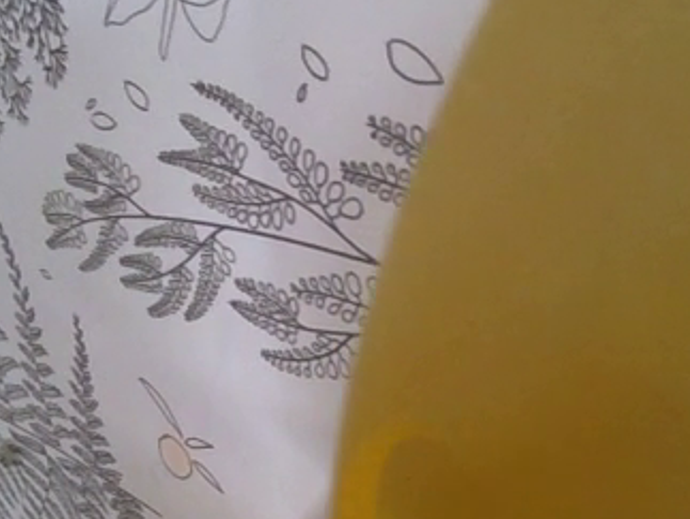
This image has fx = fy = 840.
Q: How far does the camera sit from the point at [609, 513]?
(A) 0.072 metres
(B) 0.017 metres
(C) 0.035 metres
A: (A) 0.072 metres
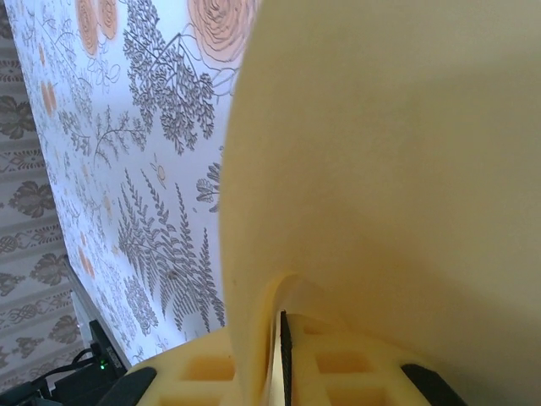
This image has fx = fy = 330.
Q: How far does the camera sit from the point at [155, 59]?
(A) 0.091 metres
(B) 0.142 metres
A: (B) 0.142 metres
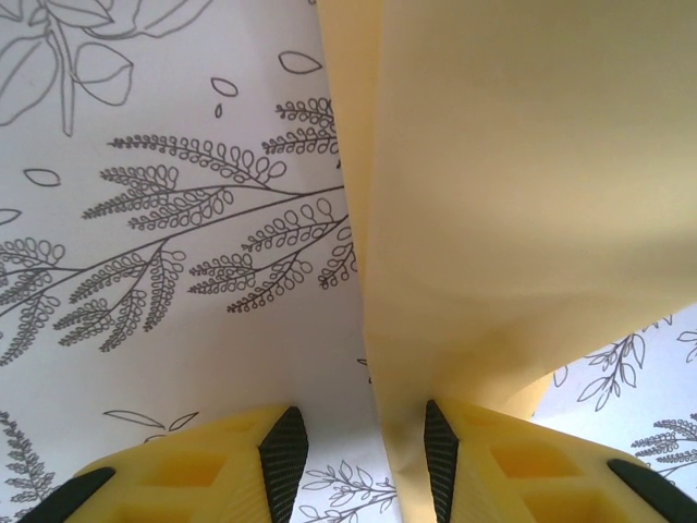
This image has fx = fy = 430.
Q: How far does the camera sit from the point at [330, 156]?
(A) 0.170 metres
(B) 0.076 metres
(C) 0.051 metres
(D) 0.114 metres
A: (B) 0.076 metres
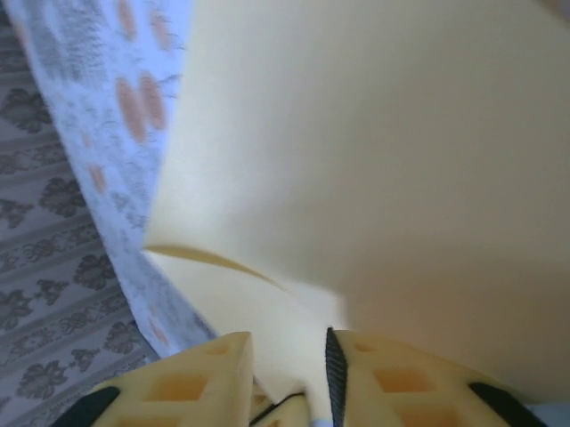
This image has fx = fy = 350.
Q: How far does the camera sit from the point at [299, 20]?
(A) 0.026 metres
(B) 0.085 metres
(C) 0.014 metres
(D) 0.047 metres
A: (B) 0.085 metres
